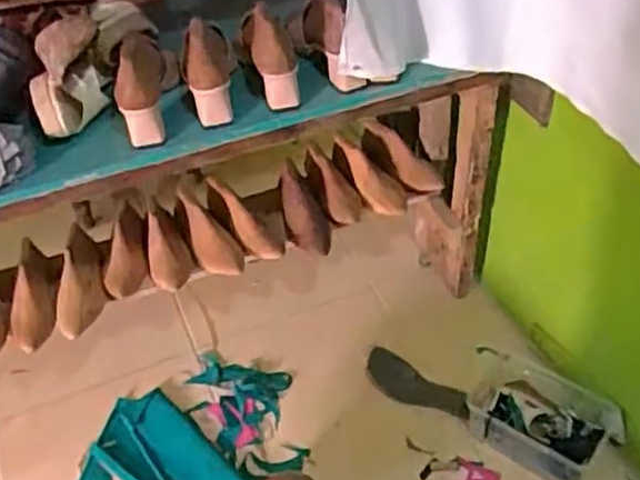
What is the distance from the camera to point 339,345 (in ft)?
5.34

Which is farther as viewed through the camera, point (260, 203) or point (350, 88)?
point (260, 203)

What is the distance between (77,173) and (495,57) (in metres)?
0.68

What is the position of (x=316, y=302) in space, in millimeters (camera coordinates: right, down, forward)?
(-8, 142, 1729)

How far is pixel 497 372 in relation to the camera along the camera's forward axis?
148.8 cm

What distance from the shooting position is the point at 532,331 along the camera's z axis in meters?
1.57

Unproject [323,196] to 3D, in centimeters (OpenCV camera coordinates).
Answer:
(0.9, -9.0, 156.5)

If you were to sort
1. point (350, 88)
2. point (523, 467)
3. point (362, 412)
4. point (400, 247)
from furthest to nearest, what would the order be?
1. point (400, 247)
2. point (362, 412)
3. point (523, 467)
4. point (350, 88)

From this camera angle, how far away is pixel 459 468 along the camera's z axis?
138.1 centimetres

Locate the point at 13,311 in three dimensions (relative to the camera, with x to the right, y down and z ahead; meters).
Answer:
(-0.537, 0.126, 1.376)

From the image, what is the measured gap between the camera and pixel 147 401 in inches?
60.78

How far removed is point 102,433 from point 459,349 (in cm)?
72.5

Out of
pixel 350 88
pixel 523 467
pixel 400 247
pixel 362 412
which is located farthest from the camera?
pixel 400 247

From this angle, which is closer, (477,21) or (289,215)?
(477,21)

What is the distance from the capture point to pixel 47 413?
1568mm

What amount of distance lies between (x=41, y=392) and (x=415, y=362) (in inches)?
30.18

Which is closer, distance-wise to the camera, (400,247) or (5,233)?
(5,233)

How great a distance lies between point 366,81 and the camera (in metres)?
1.17

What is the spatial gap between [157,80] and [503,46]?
557 mm

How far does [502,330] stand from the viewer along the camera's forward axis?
1.61m

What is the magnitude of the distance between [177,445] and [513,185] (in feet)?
2.67

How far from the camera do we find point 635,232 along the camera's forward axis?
127.5 centimetres

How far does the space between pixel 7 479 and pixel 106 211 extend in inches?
29.05
